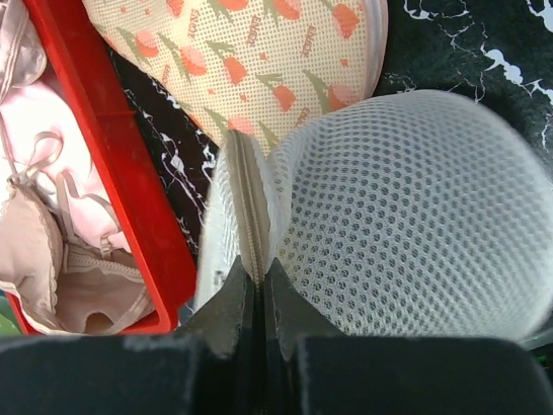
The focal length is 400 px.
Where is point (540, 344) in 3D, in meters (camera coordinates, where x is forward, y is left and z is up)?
(0.297, -0.196, -0.102)

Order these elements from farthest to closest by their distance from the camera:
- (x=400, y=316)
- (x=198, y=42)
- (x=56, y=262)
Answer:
(x=56, y=262) > (x=198, y=42) > (x=400, y=316)

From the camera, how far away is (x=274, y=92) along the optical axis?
0.322 meters

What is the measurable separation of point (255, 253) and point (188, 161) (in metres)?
0.299

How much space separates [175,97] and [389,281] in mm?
276

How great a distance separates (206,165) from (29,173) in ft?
0.605

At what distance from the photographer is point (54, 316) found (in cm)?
38.1

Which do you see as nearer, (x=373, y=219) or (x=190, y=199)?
(x=373, y=219)

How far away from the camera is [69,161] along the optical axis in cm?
38.6

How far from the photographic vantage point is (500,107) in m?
0.270

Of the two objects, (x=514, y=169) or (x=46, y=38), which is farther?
(x=46, y=38)

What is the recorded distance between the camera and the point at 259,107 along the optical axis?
33.1cm

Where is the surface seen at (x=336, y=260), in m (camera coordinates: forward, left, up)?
(0.166, -0.025, -0.022)

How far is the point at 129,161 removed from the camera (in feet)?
1.267

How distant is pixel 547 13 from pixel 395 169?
15.7 cm

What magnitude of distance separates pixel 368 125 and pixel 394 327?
0.103m

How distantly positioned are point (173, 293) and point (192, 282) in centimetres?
3.7

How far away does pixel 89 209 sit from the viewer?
39.8 cm

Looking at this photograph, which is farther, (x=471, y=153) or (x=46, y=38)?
(x=46, y=38)

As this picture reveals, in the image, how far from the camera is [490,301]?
0.188 m

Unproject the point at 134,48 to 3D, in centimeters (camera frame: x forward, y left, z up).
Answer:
(35.9, 13.0, 14.6)

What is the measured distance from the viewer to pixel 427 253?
178mm

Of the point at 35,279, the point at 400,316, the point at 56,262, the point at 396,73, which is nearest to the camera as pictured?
the point at 400,316
